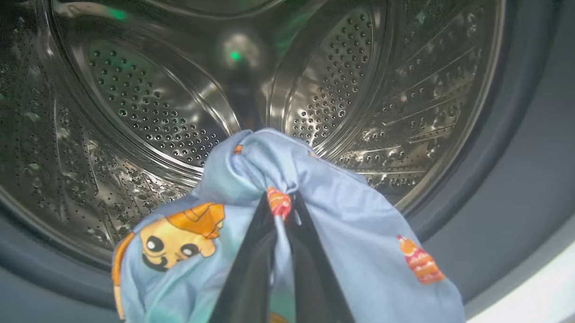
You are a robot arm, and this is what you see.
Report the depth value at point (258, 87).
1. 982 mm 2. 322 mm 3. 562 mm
2.

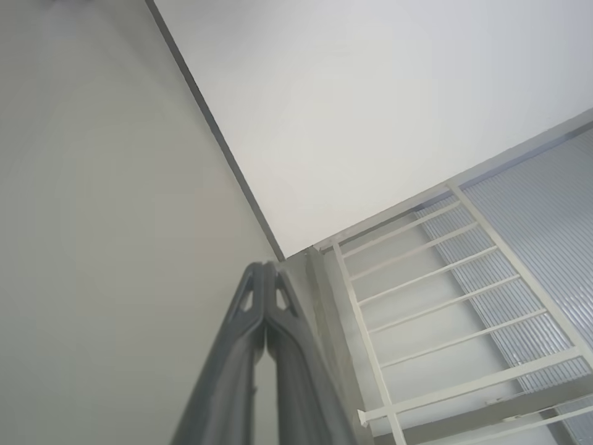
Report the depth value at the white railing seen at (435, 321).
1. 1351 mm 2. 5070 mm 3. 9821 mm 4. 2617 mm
1.

